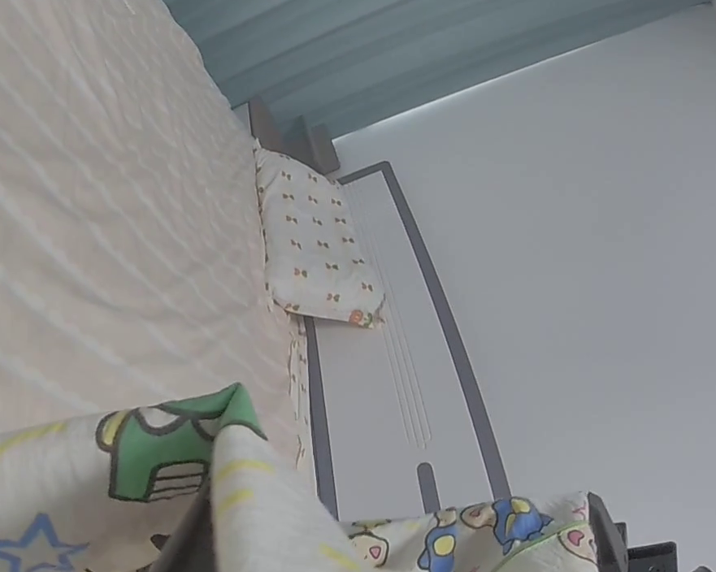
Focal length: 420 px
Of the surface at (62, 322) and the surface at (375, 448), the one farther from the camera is the surface at (375, 448).
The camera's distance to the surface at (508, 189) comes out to 149.8 cm.
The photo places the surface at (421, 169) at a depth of 167.9 cm.
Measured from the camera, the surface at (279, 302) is 114.1 cm away.
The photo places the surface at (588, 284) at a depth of 121.6 cm.
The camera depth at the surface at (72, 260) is 43.2 cm.
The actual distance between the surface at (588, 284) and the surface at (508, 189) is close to 46.1 cm.
